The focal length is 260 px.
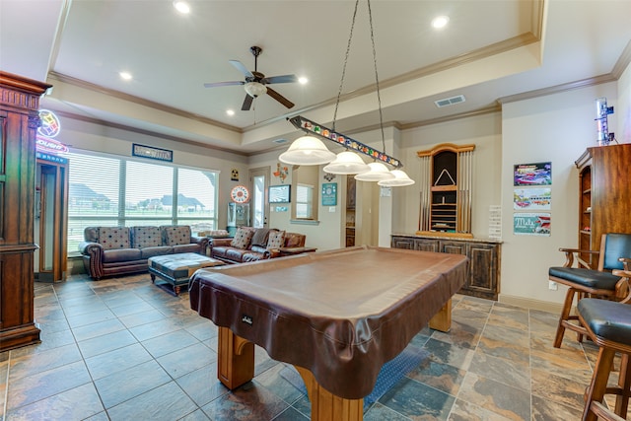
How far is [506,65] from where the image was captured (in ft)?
10.6

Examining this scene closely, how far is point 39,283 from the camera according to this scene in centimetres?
437

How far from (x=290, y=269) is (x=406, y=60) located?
128 inches

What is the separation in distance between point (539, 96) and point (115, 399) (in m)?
5.60

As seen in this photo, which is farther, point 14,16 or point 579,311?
point 14,16

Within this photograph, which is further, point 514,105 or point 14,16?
point 514,105

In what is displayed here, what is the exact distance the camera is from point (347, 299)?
1.43 metres

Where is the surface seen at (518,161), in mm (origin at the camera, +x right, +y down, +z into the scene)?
(2921, -711, 3766)

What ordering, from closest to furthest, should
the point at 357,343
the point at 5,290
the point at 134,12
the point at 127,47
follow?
1. the point at 357,343
2. the point at 5,290
3. the point at 134,12
4. the point at 127,47

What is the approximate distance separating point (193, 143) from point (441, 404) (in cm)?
711

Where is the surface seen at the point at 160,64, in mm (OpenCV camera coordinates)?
(-2279, -2142, 3834)

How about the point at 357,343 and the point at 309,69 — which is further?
the point at 309,69

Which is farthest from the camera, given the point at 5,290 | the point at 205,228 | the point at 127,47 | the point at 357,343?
the point at 205,228

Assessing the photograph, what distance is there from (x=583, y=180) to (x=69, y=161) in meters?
8.14

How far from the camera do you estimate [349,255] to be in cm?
304

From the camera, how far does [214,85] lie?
335 centimetres

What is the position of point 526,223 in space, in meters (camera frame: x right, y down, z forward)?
(2.99, 0.18, 3.69)

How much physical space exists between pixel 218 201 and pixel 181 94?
3.21 meters

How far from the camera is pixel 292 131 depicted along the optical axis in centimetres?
562

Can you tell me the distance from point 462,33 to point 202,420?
14.1 ft

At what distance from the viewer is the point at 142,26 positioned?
3.05 meters

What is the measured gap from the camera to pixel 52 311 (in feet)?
10.6

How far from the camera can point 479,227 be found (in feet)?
14.4
